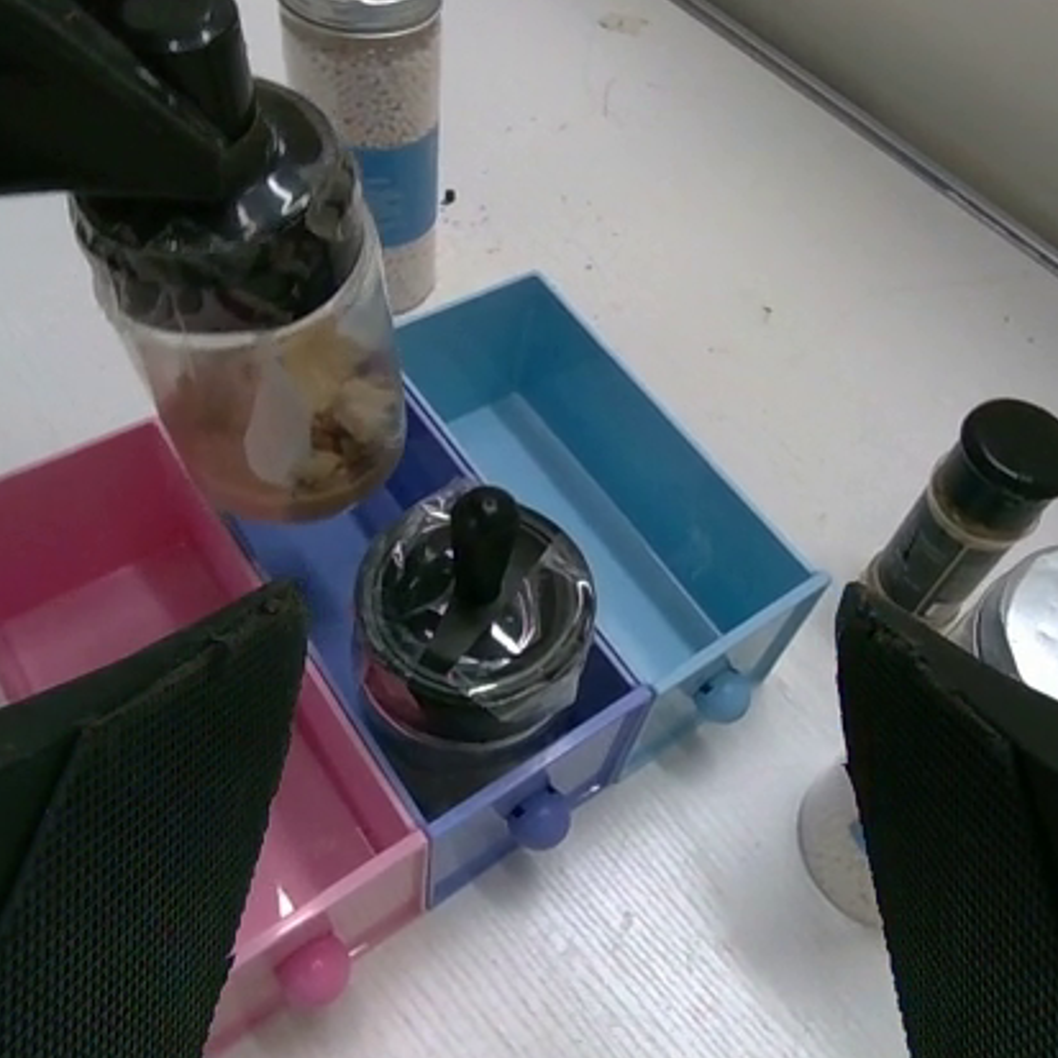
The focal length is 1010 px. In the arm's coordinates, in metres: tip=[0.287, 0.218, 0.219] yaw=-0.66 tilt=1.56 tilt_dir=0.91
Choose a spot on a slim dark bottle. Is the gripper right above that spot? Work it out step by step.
Slim dark bottle: pixel (1015, 459)
Going straight down, the gripper lands at: (490, 955)
Offset right in the picture ≈ 0.155 m
Offset up in the picture ≈ 0.133 m
Picture right, in the arm's axes = (cos(yaw), sin(yaw)) = (cos(-0.66), sin(-0.66)) = (0.790, -0.613)
Picture up, in the arm's axes = (-sin(yaw), cos(yaw)) = (0.613, 0.790)
Move = offset right × picture right + offset up × picture up = 0.155 × (0.790, -0.613) + 0.133 × (0.613, 0.790) = (0.204, 0.010) m
Goal = tip + move = (0.287, 0.218) + (0.204, 0.010) = (0.491, 0.228) m
Distance to move = √(0.204² + 0.010²) = 0.204 m
Lined up (within 0.02 m)? 0.204 ≥ 0.02, so no
